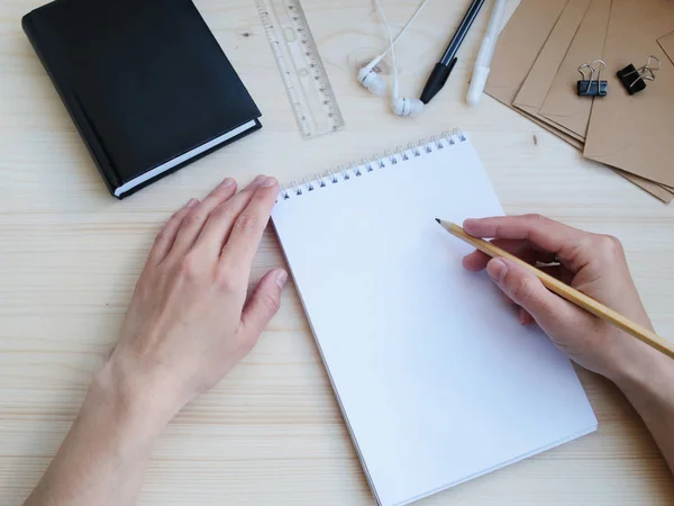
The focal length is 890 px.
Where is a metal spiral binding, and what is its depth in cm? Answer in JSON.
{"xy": [373, 164], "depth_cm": 64.2}
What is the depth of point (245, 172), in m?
0.64
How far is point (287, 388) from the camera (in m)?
0.59
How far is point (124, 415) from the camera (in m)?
0.56
